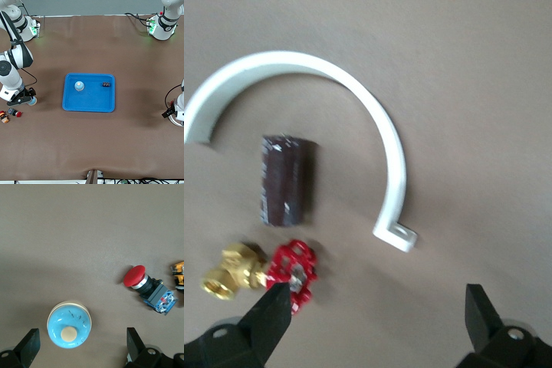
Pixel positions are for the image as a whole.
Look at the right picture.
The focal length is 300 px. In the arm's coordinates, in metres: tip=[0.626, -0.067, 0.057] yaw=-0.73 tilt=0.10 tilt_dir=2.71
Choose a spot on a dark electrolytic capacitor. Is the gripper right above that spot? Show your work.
Dark electrolytic capacitor: pixel (286, 181)
Spot straight below the gripper: (391, 258)
Error right in the picture: about -0.068 m
Error up in the picture: about 0.063 m
Picture right, in the arm's axes = (cos(yaw), sin(yaw)) = (cos(-0.73), sin(-0.73)) = (0.745, -0.667)
Picture up, in the arm's axes = (-sin(yaw), cos(yaw)) = (0.667, 0.745)
Move = error right * picture right + error up * picture up = -0.068 * (0.745, -0.667) + 0.063 * (0.667, 0.745) = (-0.009, 0.092) m
New position = tip + move = (0.626, -0.067) + (-0.009, 0.092) = (0.617, 0.025) m
Length of the move = sqrt((-0.009)^2 + 0.092^2) = 0.092 m
Lined up (within 0.02 m)? 0.092 >= 0.02, so no
